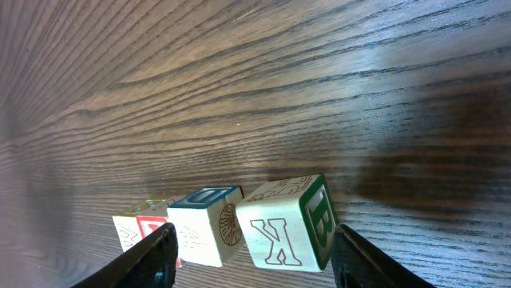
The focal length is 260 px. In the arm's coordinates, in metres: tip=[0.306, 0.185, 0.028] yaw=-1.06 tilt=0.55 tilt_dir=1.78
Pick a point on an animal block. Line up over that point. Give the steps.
Animal block: at (286, 212)
Spot straight below the gripper: (263, 226)
Offset right in the image ≈ 0.009 m
Offset up in the image ≈ 0.010 m
Image right, in the arm's axes = (cos(yaw), sin(yaw)) = (cos(-1.06), sin(-1.06)) = (0.489, -0.872)
Image up, in the arm's axes = (-sin(yaw), cos(yaw)) = (0.872, 0.489)
Move = offset right × image right + offset up × image up = 0.009 × (0.489, -0.872) + 0.010 × (0.872, 0.489) = (0.013, -0.003) m
Goal = tip + move = (0.306, 0.185) + (0.013, -0.003) = (0.319, 0.182) m
Length of the move = √(0.013² + (-0.003)²) = 0.013 m
Lined up to begin with (within 0.02 m)? 0.013 < 0.02, so yes
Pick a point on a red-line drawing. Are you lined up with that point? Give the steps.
Red-line drawing: at (290, 186)
Spot straight below the gripper: (263, 226)
Offset right in the image ≈ 0.003 m
Offset up in the image ≈ 0.012 m
Image right, in the arm's axes = (cos(yaw), sin(yaw)) = (cos(-1.06), sin(-1.06)) = (0.489, -0.872)
Image up, in the arm's axes = (-sin(yaw), cos(yaw)) = (0.872, 0.489)
Move = offset right × image right + offset up × image up = 0.003 × (0.489, -0.872) + 0.012 × (0.872, 0.489) = (0.012, 0.003) m
Goal = tip + move = (0.306, 0.185) + (0.012, 0.003) = (0.318, 0.188) m
Length of the move = √(0.012² + 0.003²) = 0.012 m
Lined up (within 0.02 m)? 0.012 < 0.02, so yes
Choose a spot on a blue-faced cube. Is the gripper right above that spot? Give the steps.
Blue-faced cube: at (203, 213)
Spot straight below the gripper: (263, 226)
Offset right in the image ≈ -0.033 m
Offset up in the image ≈ -0.004 m
Image right, in the arm's axes = (cos(yaw), sin(yaw)) = (cos(-1.06), sin(-1.06)) = (0.489, -0.872)
Image up, in the arm's axes = (-sin(yaw), cos(yaw)) = (0.872, 0.489)
Move = offset right × image right + offset up × image up = -0.033 × (0.489, -0.872) + (-0.004) × (0.872, 0.489) = (-0.020, 0.027) m
Goal = tip + move = (0.306, 0.185) + (-0.020, 0.027) = (0.286, 0.212) m
Length of the move = √((-0.020)² + 0.027²) = 0.034 m
Lined up (within 0.02 m)? 0.034 ≥ 0.02, so no
